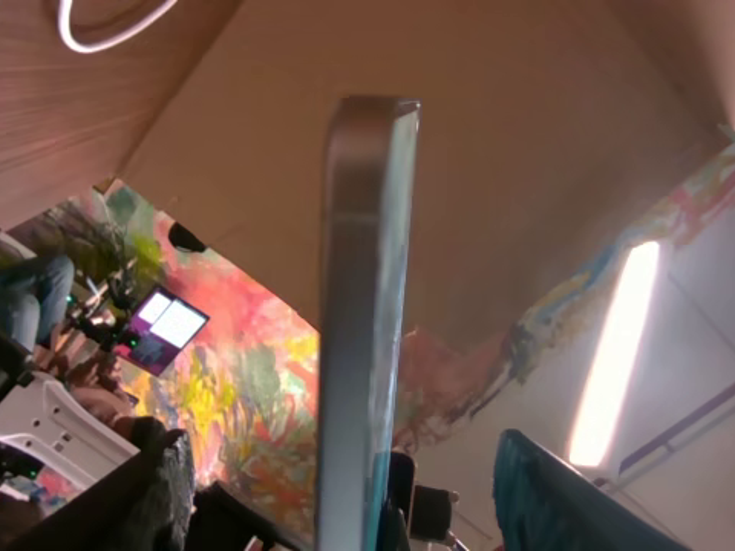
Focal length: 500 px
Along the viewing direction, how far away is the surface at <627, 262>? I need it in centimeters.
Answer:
About 264.5cm
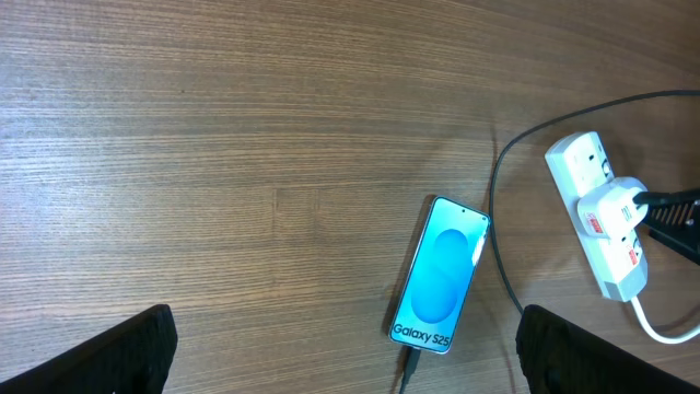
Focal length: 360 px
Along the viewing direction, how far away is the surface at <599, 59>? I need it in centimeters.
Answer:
About 41.9cm
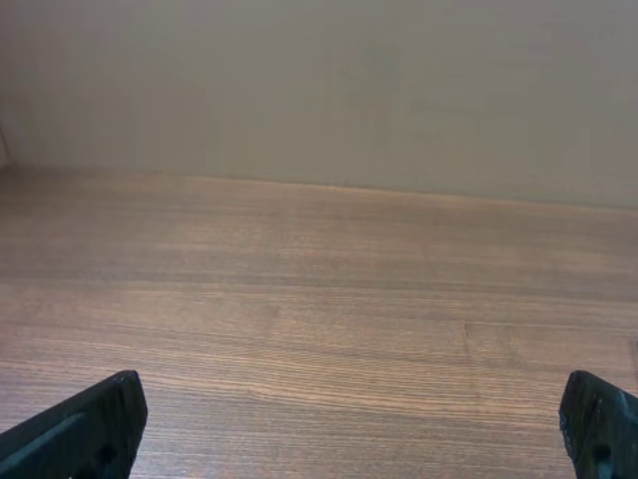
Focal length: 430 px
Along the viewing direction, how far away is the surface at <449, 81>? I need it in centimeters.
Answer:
About 54.7cm
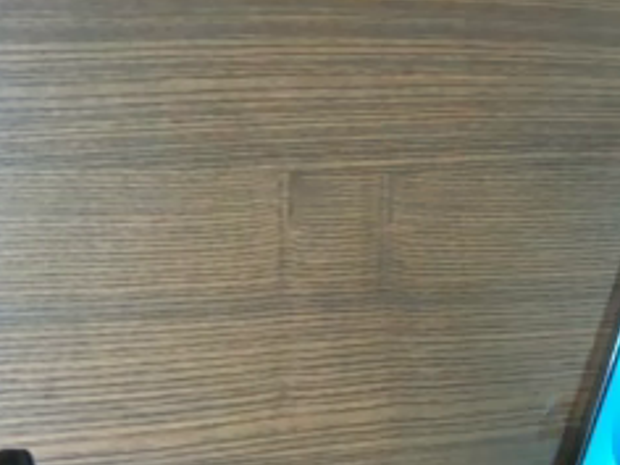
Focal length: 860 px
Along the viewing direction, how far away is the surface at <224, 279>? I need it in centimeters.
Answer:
About 31.0cm
